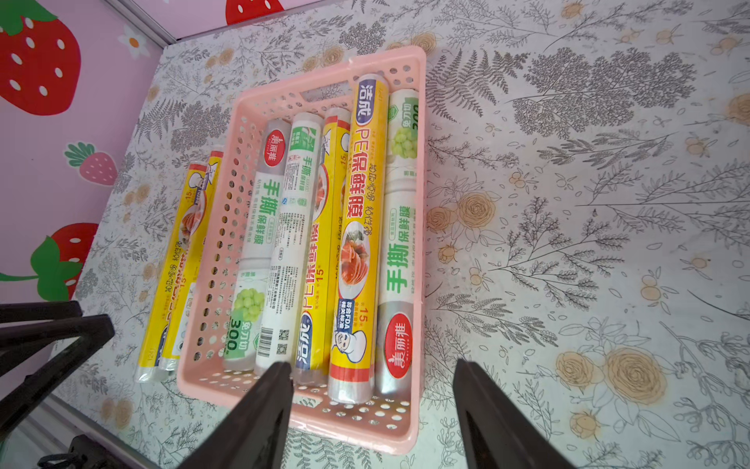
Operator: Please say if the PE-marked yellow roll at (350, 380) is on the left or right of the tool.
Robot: left
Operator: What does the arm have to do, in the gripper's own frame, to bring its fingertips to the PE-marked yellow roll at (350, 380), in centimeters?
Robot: 1.8 centimeters left / 11.7 centimeters down / 8.4 centimeters forward
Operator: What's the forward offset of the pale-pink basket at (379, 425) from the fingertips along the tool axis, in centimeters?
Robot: 5.6 centimeters
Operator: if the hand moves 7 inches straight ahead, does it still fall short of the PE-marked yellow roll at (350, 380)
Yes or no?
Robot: no
